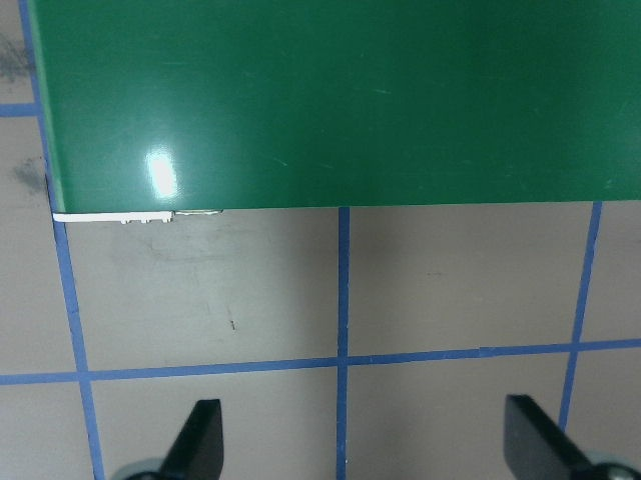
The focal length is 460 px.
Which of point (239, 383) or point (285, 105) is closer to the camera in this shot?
point (285, 105)

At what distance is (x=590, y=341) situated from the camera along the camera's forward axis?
0.477m

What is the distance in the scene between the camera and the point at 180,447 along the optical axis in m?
0.116

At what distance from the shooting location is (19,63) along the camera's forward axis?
355 mm

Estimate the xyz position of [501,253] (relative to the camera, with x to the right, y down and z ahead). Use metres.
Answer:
(0.168, 0.014, 0.440)

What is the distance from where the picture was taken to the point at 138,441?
0.451 meters

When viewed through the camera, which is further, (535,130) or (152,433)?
(152,433)

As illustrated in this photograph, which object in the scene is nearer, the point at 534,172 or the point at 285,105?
the point at 285,105

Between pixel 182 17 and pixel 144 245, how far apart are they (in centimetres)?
19.3

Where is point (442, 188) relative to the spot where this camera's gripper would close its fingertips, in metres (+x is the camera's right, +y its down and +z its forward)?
(0.075, -0.096, 0.184)

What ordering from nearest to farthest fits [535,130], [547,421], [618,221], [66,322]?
1. [547,421]
2. [535,130]
3. [66,322]
4. [618,221]

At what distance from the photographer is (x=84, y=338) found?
0.418 metres

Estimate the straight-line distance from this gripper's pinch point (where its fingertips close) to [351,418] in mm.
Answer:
333

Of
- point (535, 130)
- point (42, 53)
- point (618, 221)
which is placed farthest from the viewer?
point (618, 221)

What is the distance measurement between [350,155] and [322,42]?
0.078 metres

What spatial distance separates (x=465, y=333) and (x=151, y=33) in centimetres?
37.4

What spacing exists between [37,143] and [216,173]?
165 mm

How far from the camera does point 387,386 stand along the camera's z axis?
1.524 feet

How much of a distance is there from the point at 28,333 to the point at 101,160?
0.202 m

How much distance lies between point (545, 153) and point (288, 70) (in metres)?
0.199

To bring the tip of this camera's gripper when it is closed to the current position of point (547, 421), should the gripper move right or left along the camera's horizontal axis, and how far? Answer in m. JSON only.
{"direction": "right", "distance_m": 0.049}

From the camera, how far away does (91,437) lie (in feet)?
1.457

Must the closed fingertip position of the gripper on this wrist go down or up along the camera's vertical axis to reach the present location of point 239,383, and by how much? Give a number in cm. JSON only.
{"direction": "down", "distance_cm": 8.1}

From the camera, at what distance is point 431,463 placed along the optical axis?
0.495 m

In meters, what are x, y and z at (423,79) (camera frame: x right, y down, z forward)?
(0.069, -0.112, 0.325)

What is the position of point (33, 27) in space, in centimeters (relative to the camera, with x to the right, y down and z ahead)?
(-18.4, -13.4, 29.0)

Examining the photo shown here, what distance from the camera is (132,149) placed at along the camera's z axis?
31.5 centimetres
